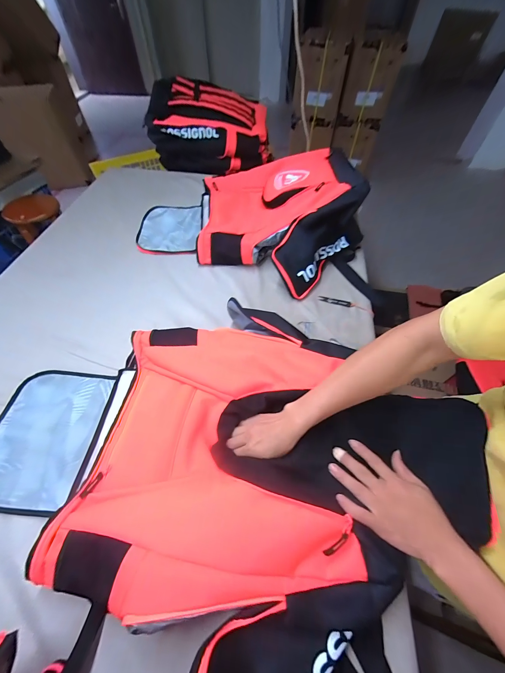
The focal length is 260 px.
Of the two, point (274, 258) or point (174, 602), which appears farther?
point (274, 258)

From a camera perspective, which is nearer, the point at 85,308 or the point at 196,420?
the point at 196,420

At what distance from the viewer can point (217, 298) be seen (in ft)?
2.677

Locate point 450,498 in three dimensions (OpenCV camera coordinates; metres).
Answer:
(0.301, 0.247, 0.393)

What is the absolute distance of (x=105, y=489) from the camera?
1.473 feet

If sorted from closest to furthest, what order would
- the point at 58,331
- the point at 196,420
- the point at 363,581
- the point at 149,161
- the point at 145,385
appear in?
1. the point at 363,581
2. the point at 196,420
3. the point at 145,385
4. the point at 58,331
5. the point at 149,161

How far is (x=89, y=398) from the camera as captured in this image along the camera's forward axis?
609 millimetres

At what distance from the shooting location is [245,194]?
99.9 centimetres

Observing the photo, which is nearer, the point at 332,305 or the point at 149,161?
the point at 332,305

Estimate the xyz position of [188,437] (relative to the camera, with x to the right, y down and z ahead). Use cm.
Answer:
(-12.4, 19.6, 50.2)

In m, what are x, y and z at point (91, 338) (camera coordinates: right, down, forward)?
(-0.450, 0.006, 0.719)

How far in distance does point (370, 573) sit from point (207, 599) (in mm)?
238

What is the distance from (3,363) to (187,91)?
4.786ft

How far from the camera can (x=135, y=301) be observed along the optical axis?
2.559ft

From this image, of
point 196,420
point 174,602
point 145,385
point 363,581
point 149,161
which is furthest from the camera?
point 149,161

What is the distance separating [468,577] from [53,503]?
0.676 metres

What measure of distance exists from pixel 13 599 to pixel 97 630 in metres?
0.153

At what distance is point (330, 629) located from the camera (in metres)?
0.363

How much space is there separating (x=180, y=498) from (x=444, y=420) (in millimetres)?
461

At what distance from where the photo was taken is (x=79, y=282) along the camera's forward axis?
0.887m

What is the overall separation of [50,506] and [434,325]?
0.736 meters

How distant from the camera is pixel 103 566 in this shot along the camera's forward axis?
399mm

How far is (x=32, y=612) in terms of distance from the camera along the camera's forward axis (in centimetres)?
41.5
